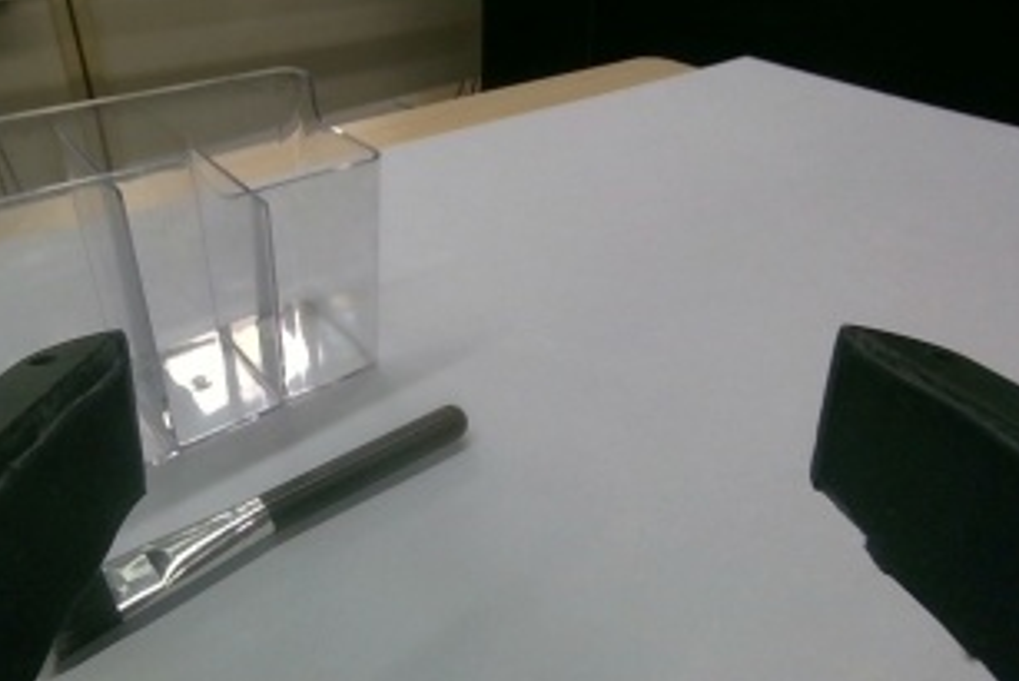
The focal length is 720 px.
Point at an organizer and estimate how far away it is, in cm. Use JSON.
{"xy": [157, 214], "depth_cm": 19.2}
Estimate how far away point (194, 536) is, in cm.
20.7
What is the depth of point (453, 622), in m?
0.190
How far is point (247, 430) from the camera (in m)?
0.248
